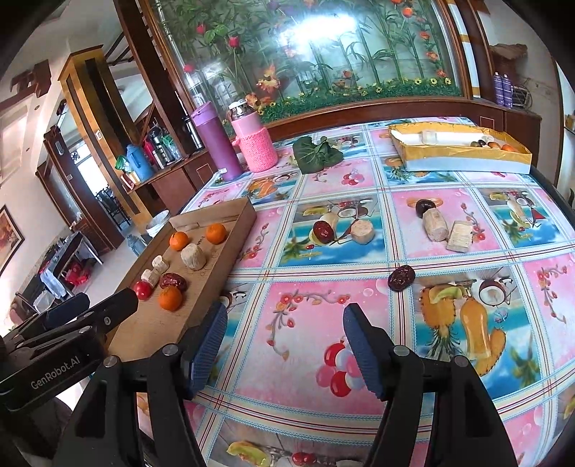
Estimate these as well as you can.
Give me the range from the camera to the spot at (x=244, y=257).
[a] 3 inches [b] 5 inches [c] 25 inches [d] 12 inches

[d]

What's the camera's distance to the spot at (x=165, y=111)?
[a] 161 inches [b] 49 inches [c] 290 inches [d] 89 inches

[b]

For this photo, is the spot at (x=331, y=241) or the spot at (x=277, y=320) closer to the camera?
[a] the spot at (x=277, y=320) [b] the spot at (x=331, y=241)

[a]

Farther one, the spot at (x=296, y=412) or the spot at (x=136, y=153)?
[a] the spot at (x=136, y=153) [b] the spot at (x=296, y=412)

[a]

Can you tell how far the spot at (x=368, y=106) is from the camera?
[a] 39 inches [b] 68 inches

[a]

